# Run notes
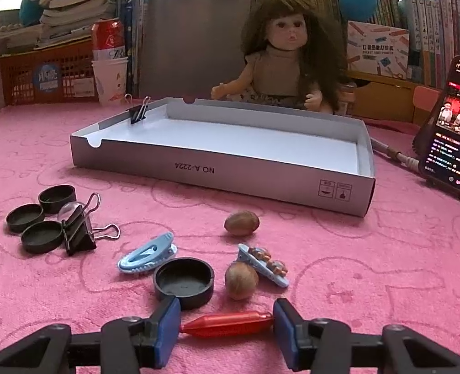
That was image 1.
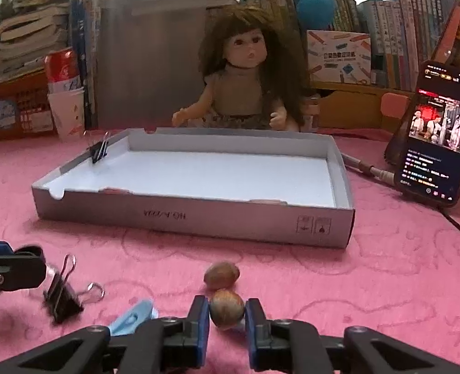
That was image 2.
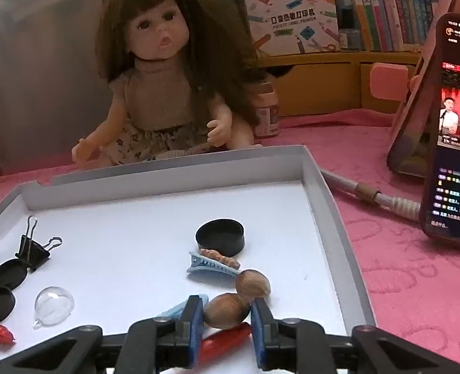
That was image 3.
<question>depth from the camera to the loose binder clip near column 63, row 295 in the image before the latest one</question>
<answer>About 188 mm</answer>
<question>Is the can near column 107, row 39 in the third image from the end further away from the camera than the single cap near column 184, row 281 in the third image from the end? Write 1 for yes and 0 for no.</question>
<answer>1</answer>
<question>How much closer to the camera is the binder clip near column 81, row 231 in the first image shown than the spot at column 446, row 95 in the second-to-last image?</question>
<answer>116 mm</answer>
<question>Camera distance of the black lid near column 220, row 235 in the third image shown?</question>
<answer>About 233 mm</answer>
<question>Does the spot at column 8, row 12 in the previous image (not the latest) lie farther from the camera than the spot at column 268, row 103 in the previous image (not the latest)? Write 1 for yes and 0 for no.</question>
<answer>1</answer>
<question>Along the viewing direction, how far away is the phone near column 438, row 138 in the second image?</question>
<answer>About 326 mm</answer>
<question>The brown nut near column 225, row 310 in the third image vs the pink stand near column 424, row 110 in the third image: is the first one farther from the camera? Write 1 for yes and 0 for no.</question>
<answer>0</answer>
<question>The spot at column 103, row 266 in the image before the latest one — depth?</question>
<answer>About 241 mm</answer>
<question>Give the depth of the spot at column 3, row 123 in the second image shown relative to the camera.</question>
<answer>About 682 mm</answer>
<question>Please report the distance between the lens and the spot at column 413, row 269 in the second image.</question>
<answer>About 230 mm</answer>
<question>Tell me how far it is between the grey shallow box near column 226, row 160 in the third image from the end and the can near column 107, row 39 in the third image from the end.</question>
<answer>About 470 mm</answer>
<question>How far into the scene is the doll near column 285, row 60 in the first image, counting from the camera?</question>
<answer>About 528 mm</answer>
